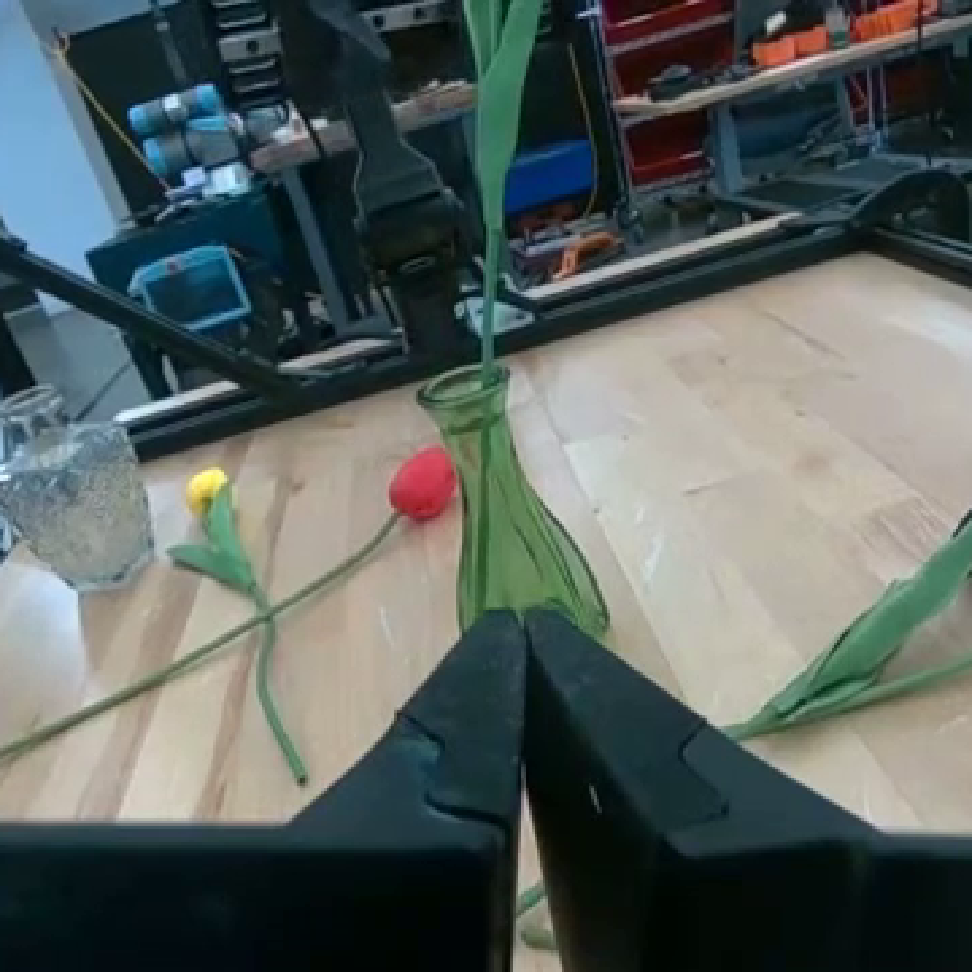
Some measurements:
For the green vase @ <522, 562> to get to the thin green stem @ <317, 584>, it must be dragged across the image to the left.
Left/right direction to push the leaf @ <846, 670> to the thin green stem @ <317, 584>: left.
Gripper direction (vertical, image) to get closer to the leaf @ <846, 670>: down.
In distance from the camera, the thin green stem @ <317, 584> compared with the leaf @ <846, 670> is farther.
